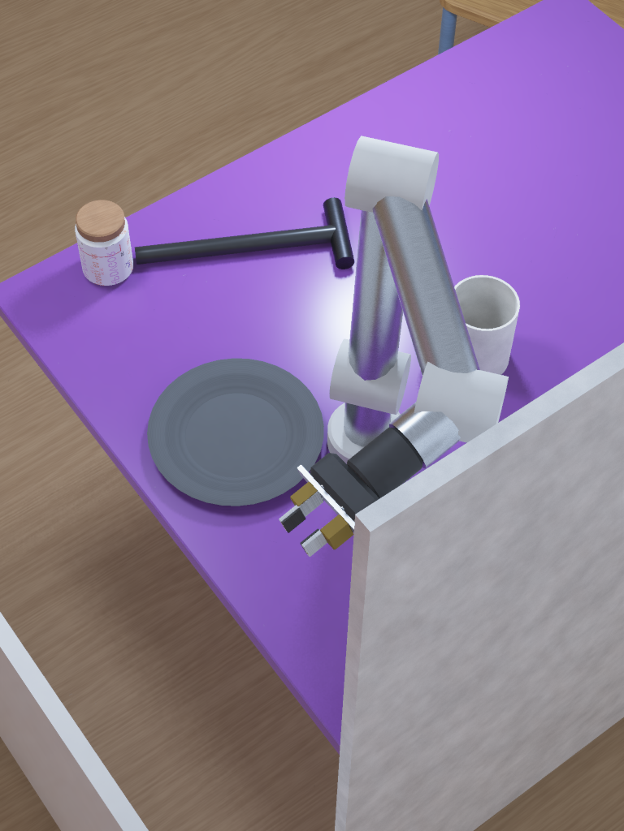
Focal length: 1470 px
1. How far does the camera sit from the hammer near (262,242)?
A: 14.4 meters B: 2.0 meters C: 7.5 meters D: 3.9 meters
B
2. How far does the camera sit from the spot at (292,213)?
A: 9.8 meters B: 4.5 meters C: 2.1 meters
C
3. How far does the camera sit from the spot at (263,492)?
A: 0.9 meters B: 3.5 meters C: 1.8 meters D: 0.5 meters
C
